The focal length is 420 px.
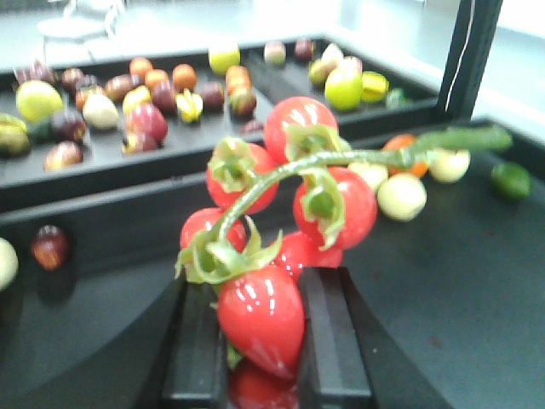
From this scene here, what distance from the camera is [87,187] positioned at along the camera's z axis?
2.702ft

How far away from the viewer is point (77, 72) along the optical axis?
127.7cm

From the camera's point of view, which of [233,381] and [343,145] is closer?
[233,381]

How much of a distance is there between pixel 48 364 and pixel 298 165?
56.4 centimetres

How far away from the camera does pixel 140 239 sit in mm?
749

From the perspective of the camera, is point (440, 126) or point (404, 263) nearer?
point (404, 263)

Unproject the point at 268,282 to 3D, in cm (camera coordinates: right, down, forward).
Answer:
(0.2, 2.3, 10.2)

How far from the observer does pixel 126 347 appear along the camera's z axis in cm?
8.3

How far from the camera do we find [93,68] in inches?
54.33

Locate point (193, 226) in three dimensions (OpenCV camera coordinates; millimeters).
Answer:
(-20, 12, 124)

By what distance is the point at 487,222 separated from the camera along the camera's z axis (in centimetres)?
78.4

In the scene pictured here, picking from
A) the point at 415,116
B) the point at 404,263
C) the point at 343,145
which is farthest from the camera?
the point at 415,116

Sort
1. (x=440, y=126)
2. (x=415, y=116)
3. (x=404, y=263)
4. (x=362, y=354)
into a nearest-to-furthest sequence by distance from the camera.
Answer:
1. (x=362, y=354)
2. (x=404, y=263)
3. (x=440, y=126)
4. (x=415, y=116)

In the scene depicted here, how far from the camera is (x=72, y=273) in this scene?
0.680m

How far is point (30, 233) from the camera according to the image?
699 millimetres

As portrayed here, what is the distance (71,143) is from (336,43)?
0.993 metres

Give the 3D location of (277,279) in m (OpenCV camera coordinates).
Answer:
(0.004, 0.023, 0.103)

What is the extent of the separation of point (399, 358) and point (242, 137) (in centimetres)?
86.3

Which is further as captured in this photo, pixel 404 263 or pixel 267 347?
pixel 404 263

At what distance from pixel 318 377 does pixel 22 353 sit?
0.606 metres

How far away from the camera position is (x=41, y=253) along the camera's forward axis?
2.165ft

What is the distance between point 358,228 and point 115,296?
1.947 ft

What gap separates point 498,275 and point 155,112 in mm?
779
